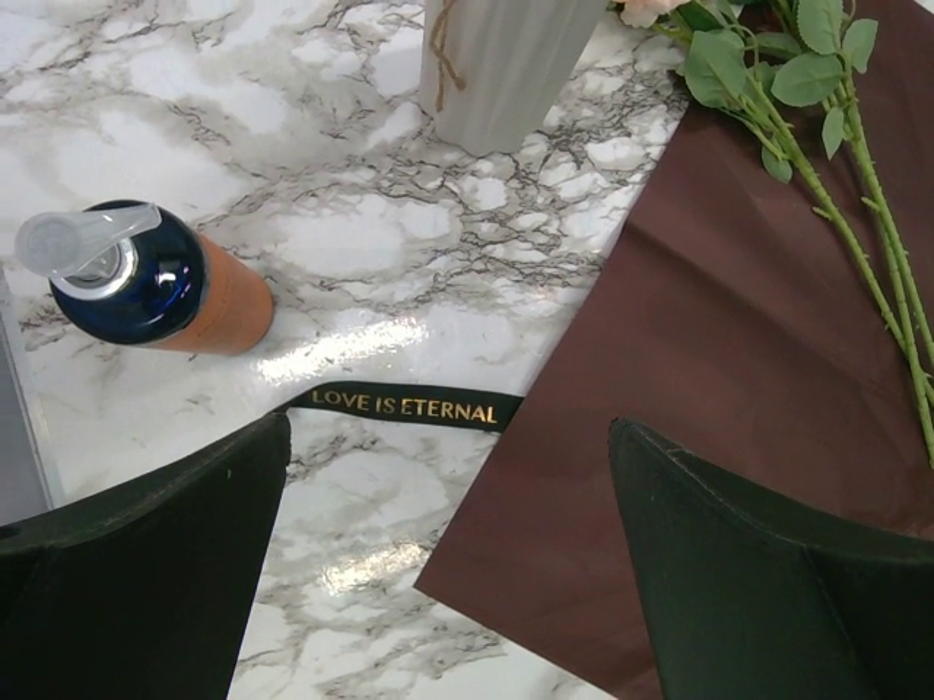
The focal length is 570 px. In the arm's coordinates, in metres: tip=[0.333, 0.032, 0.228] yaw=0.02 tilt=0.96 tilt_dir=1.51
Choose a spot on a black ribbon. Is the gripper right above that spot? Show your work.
Black ribbon: at (448, 407)
Spot straight below the gripper: (421, 413)
Gap right in the image ≈ 0.017 m
Gap up in the image ≈ 0.004 m
Image right, in the arm's axes = (cos(yaw), sin(yaw)) = (cos(0.02), sin(0.02)) = (1.000, 0.020)
Image up, in the arm's axes = (-sin(yaw), cos(yaw)) = (-0.020, 1.000)
Move = gap right × image right + gap up × image up = 0.017 × (1.000, 0.020) + 0.004 × (-0.020, 1.000) = (0.017, 0.004) m
New position = tip + move = (0.333, 0.032) + (0.017, 0.004) = (0.350, 0.036) m
Distance to move = √(0.017² + 0.004²) = 0.017 m
Lined up (within 0.02 m)? 0.017 < 0.02, so yes
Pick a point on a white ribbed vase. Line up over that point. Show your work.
White ribbed vase: at (514, 50)
Spot straight below the gripper: (421, 413)
Gap right in the image ≈ 0.035 m
Gap up in the image ≈ 0.159 m
Image right, in the arm's axes = (cos(yaw), sin(yaw)) = (cos(0.02), sin(0.02)) = (1.000, 0.020)
Image up, in the arm's axes = (-sin(yaw), cos(yaw)) = (-0.020, 1.000)
Move = gap right × image right + gap up × image up = 0.035 × (1.000, 0.020) + 0.159 × (-0.020, 1.000) = (0.032, 0.160) m
New position = tip + move = (0.333, 0.032) + (0.032, 0.160) = (0.365, 0.192) m
Distance to move = √(0.032² + 0.160²) = 0.163 m
Lined up to begin with (within 0.02 m)? 0.163 ≥ 0.02, so no
